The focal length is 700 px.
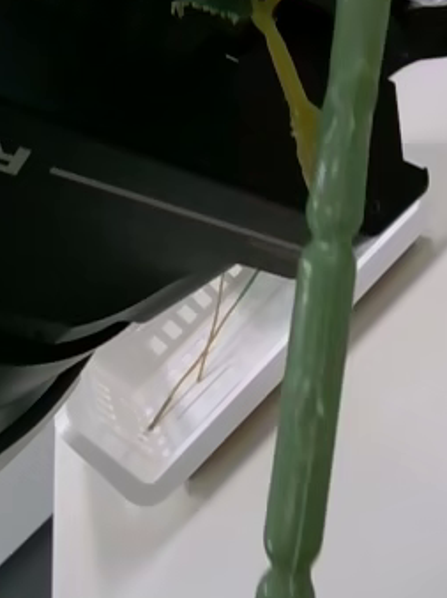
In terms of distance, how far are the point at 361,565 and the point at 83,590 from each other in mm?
296

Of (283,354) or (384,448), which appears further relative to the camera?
(283,354)

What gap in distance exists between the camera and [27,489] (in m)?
2.640

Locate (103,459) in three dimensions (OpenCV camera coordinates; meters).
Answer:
(-0.096, 0.128, 0.567)

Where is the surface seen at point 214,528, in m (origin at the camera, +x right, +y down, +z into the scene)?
(-0.007, 0.172, 0.532)

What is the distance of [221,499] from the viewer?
0.551 metres

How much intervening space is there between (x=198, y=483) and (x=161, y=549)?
60mm

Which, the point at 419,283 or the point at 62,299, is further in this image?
the point at 419,283

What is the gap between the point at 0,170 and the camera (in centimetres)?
9.7

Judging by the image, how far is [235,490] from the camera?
0.545m

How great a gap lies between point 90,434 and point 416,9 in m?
1.225

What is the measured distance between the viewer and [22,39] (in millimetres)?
88

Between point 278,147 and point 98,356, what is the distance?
0.704 metres

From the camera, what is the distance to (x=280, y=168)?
0.353 ft

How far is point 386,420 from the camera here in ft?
1.566

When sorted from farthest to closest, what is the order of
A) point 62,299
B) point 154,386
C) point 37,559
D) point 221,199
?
point 37,559 → point 154,386 → point 62,299 → point 221,199

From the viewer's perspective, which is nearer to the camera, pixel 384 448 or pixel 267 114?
pixel 267 114

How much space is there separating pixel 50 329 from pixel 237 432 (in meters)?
0.472

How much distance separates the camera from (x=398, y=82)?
950mm

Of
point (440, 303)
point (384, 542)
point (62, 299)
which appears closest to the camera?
point (62, 299)

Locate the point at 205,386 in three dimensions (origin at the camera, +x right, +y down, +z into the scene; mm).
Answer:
(-17, 85, 689)

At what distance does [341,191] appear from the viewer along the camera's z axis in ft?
0.280

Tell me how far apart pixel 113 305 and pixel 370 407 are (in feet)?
1.276
